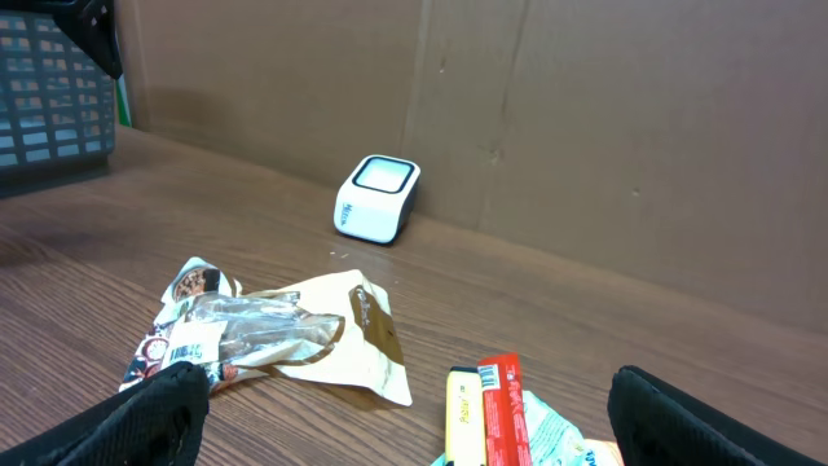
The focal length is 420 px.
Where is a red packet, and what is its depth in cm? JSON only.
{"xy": [507, 435], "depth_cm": 26.5}
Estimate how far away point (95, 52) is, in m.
0.366
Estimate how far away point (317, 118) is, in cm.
72.1
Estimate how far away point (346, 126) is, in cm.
70.2
